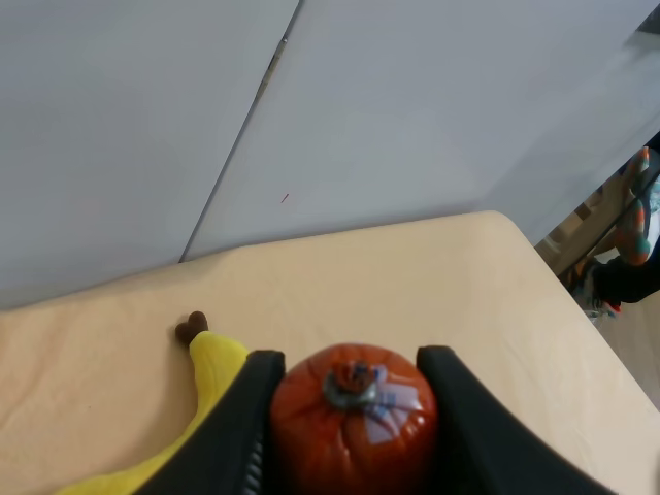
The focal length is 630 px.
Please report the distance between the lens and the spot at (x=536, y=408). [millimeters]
approx. 575 mm
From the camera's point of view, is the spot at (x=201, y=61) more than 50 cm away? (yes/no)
no
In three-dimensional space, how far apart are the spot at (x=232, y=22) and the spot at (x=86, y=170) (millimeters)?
approx. 129 mm
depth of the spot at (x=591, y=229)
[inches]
approx. 62 in
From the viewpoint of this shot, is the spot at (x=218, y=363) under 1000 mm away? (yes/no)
yes
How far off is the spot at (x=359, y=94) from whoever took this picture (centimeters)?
approx. 47 cm
